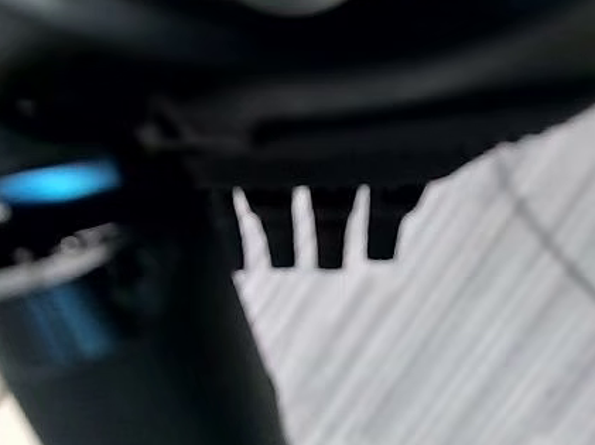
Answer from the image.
the spot at (x=375, y=360) z-depth (inches): 33.4
the spot at (x=441, y=363) z-depth (inches): 29.0
the spot at (x=578, y=177) z-depth (inches): 27.2
the spot at (x=534, y=406) z-depth (inches): 23.5
the spot at (x=335, y=230) z-depth (inches): 4.9
the spot at (x=149, y=263) z-depth (inches): 2.8
line length the spot at (x=578, y=177) to the spot at (x=335, y=230) (inches): 28.7
viewer distance to the spot at (x=492, y=384) (inches): 25.8
